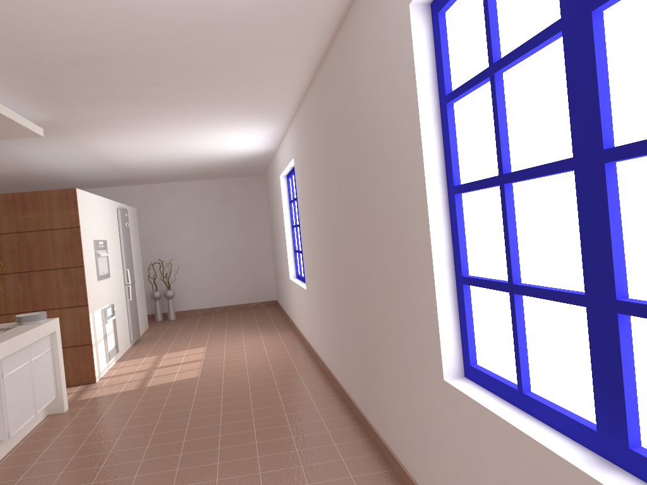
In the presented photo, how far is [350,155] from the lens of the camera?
10.9 ft

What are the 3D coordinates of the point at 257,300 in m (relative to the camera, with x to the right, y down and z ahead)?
(-1.26, 1.11, 10.67)

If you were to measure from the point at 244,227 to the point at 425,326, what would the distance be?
8.58m

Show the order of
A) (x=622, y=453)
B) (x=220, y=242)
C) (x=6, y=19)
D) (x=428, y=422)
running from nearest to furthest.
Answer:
1. (x=622, y=453)
2. (x=428, y=422)
3. (x=6, y=19)
4. (x=220, y=242)

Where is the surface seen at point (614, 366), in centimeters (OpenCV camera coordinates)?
(67, 28, 128)

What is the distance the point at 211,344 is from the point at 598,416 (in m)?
6.33

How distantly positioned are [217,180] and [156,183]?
1.10 meters

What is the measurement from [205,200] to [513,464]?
941 centimetres

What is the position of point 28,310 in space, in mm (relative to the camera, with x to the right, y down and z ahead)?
(-2953, 680, 5613)

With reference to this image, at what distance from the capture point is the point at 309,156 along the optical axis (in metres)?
4.89

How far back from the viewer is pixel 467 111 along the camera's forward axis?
2154mm

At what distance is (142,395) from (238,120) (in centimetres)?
276

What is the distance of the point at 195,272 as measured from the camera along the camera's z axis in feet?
34.4

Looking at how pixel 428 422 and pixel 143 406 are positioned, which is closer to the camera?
pixel 428 422

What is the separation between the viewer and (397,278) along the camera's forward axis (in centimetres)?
263

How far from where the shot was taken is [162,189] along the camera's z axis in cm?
1038

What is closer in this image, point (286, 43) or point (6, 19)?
point (6, 19)

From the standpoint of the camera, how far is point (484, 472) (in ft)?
6.05

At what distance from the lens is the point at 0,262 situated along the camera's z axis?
557cm

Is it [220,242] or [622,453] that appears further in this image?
[220,242]

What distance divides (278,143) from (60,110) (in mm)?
3048

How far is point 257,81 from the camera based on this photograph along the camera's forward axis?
4249 millimetres

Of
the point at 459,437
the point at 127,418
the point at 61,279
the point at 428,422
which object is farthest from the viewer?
the point at 61,279
